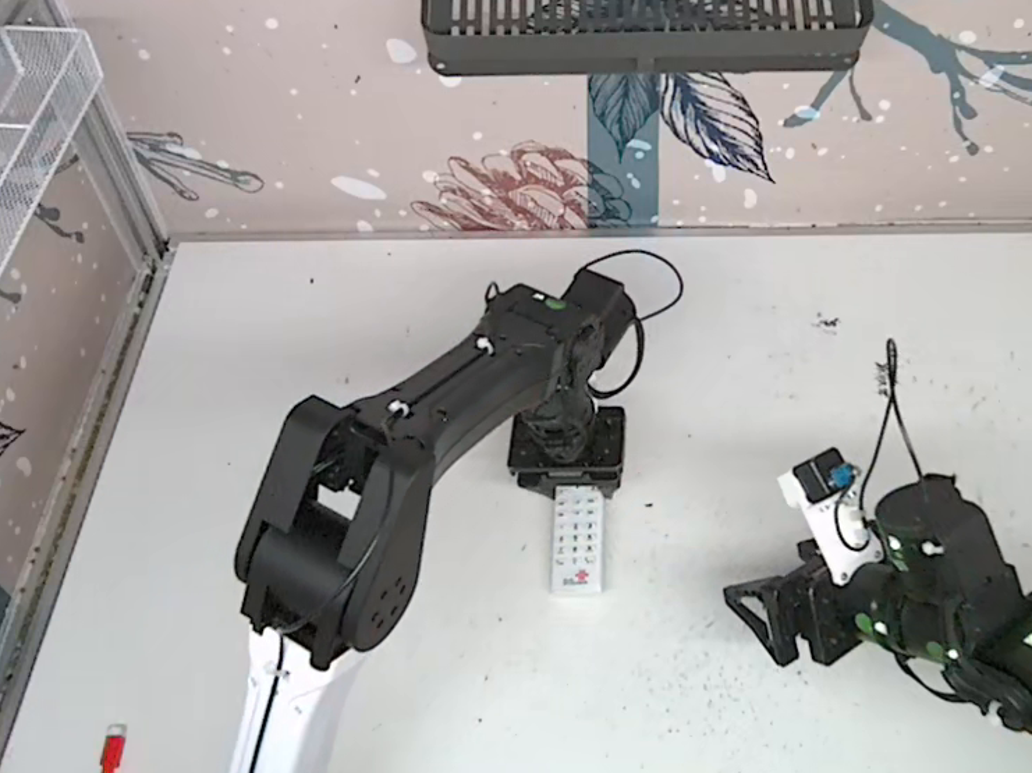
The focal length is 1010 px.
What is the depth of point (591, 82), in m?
1.15
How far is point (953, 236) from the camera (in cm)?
126.0
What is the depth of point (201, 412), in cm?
109.6
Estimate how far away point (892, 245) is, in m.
1.27
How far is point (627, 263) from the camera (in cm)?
89.2
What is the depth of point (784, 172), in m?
1.24
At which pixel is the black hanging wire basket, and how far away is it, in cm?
(492, 4), 97.3 cm
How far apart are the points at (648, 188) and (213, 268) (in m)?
0.55
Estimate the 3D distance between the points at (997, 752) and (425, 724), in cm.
48.6
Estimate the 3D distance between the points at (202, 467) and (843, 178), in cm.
80.7
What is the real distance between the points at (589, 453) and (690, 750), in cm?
26.1
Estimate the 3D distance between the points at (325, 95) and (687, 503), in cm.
60.9
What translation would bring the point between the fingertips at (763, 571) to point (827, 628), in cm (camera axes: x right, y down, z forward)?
2.8, 1.6, -10.4
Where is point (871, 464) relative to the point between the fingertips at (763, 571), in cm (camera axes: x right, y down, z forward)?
6.0, -10.4, -10.2
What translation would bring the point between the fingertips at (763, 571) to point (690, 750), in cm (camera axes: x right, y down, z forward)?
-6.0, 15.3, 1.1
